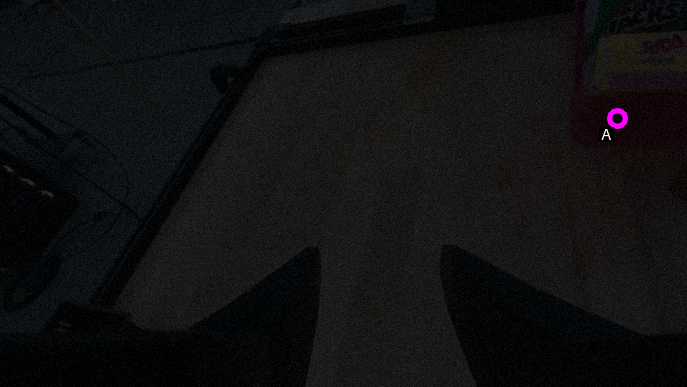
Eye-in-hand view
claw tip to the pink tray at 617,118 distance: 12.6 in
